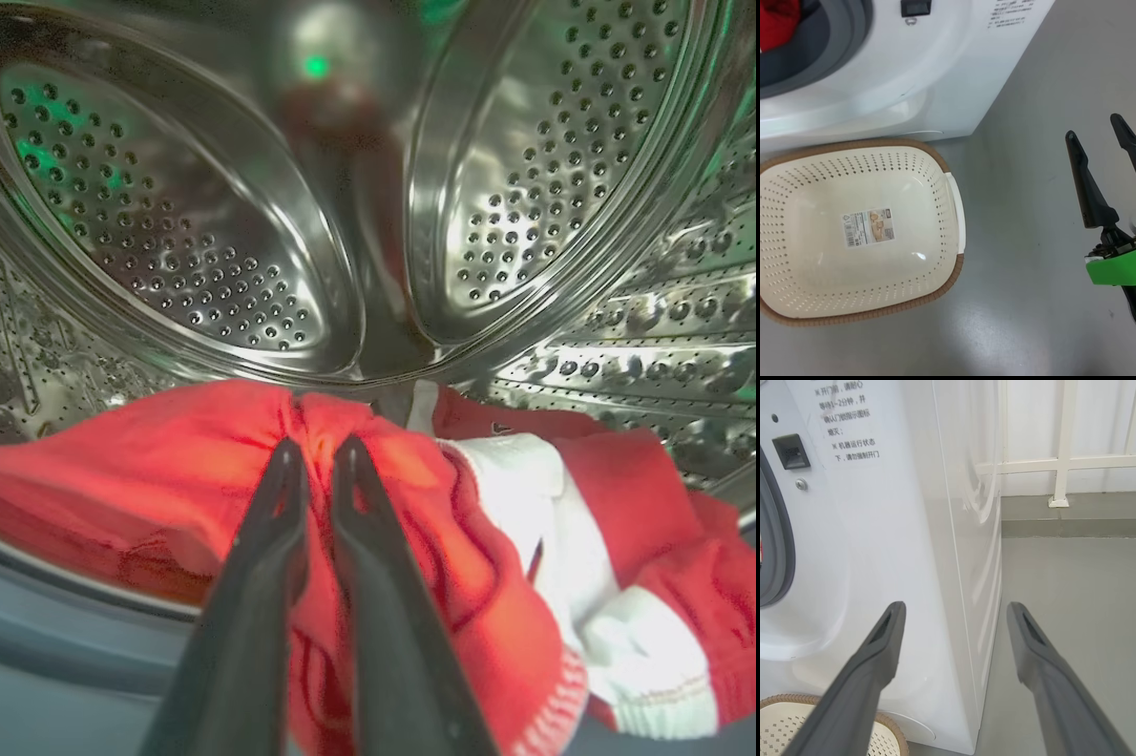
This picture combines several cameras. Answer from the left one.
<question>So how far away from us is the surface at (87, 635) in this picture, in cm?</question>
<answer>14.8 centimeters</answer>
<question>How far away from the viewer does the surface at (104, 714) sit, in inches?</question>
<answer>5.2 inches</answer>
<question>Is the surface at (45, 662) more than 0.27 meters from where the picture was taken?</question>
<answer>no</answer>
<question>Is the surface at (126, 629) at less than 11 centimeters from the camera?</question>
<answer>no</answer>
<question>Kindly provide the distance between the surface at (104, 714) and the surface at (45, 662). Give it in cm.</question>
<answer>2.4 centimeters</answer>
